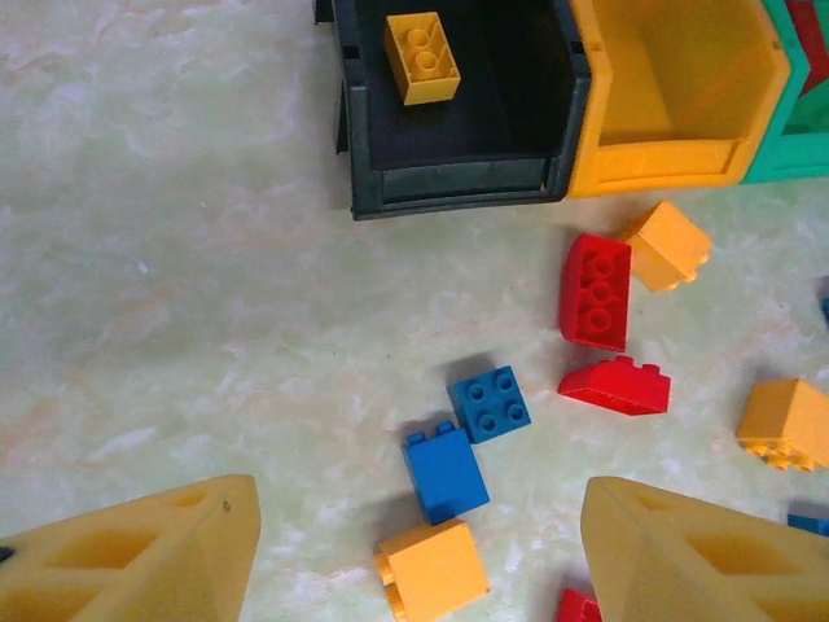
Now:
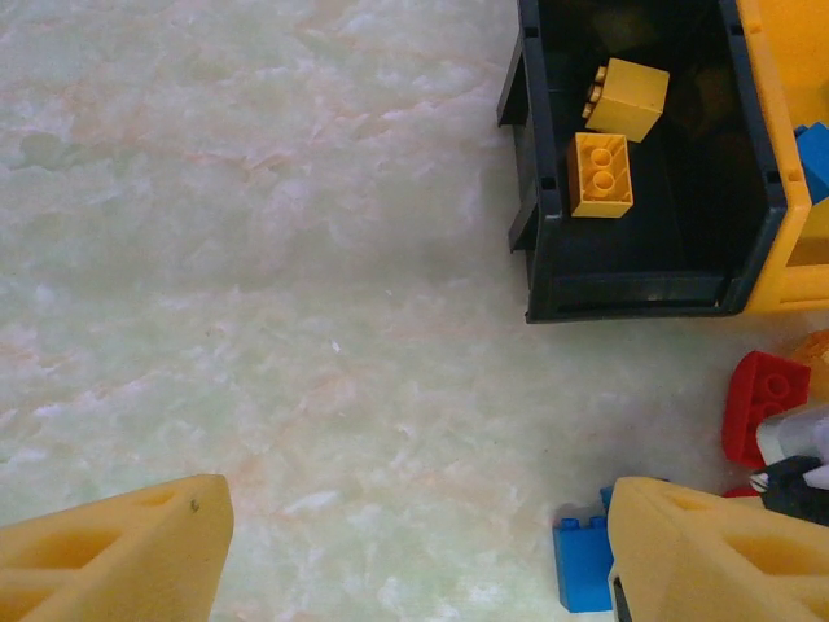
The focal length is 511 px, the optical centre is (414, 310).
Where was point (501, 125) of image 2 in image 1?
[318, 22]
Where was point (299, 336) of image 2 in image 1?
[96, 259]
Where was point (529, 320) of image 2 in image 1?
[355, 216]
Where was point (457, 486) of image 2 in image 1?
[296, 403]
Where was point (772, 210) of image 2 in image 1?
[578, 80]
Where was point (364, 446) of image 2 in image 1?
[185, 373]
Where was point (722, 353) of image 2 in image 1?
[555, 243]
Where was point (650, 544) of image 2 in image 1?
on the gripper
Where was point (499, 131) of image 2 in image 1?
[317, 29]
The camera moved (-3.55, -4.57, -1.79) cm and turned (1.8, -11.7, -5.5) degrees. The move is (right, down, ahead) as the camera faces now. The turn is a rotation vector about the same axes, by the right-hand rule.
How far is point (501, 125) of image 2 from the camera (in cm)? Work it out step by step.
Same point in image 1: (318, 22)
Lens distortion: small
Without the rotation = (318, 22) rotated by (-1.8, 11.7, 5.5) degrees = (450, 43)
Disparity in y = 43 - 125 = -82 px
Pixels from centre = 43 - 310 = -267 px
Depth = (focal length × move down - pixels from centre × move ahead) / disparity = (511 × (-4.57) - (-267) × (-1.79)) / (-82) = (-2335.27 - 477.93) / (-82) = -2813.2 / (-82) = 34.3 cm
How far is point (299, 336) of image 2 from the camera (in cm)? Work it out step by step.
Same point in image 1: (96, 259)
Lens distortion: small
Without the rotation = (96, 259) rotated by (-1.8, 11.7, 5.5) degrees = (231, 257)
Disparity in y = 257 - 336 = -79 px
Pixels from centre = 257 - 310 = -53 px
Depth = (focal length × move down - pixels from centre × move ahead) / disparity = (511 × (-4.57) - (-53) × (-1.79)) / (-79) = (-2335.27 - 94.87) / (-79) = -2430.14 / (-79) = 30.8 cm
